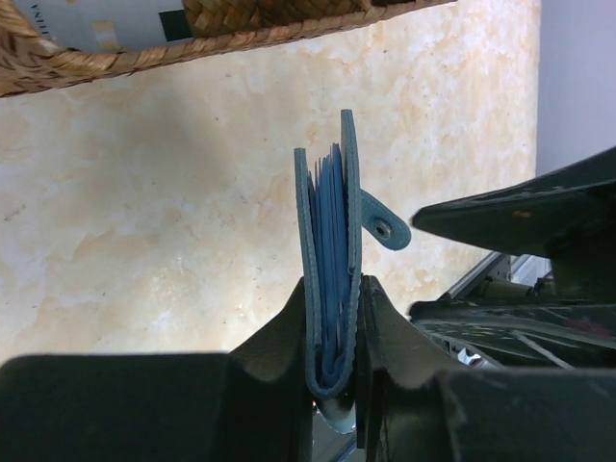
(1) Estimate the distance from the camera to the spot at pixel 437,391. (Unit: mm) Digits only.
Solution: 41
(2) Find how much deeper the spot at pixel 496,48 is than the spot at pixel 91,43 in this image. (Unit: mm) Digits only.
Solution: 320
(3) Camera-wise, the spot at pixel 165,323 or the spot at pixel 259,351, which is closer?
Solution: spot at pixel 259,351
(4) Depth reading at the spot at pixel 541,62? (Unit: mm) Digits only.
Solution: 656
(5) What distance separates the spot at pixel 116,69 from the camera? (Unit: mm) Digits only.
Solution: 128
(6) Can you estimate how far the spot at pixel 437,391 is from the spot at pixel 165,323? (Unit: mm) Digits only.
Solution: 214
